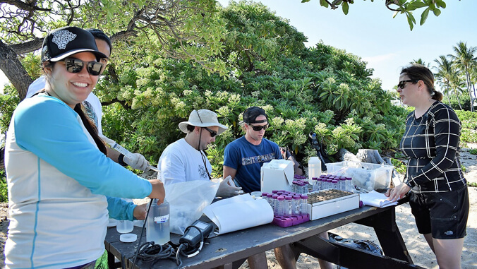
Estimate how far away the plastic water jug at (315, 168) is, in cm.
296.5
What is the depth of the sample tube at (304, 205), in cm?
202.1
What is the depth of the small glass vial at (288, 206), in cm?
195.8
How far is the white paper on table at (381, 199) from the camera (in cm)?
241.6
